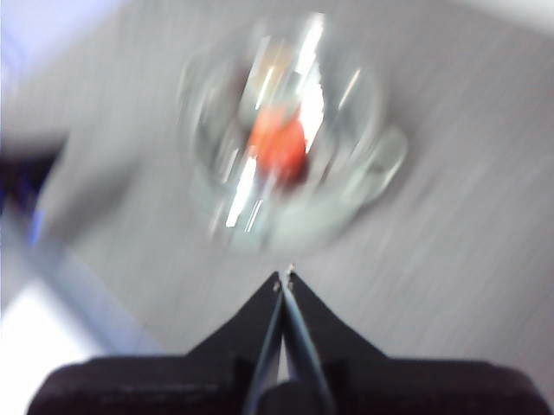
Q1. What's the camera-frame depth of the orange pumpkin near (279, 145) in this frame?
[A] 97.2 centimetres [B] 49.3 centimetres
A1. [B] 49.3 centimetres

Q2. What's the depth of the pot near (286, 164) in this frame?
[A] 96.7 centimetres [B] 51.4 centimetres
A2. [B] 51.4 centimetres

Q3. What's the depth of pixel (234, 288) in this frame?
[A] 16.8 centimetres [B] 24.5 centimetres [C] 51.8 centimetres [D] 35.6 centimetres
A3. [C] 51.8 centimetres

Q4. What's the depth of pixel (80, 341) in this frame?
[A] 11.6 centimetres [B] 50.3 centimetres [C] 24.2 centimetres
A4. [B] 50.3 centimetres

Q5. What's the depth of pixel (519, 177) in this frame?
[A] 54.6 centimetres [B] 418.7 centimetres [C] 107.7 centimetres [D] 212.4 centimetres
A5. [A] 54.6 centimetres

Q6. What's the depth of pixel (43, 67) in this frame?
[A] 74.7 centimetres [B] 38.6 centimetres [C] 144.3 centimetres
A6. [A] 74.7 centimetres

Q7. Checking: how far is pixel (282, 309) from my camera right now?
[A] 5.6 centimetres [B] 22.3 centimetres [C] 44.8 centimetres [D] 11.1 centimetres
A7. [D] 11.1 centimetres

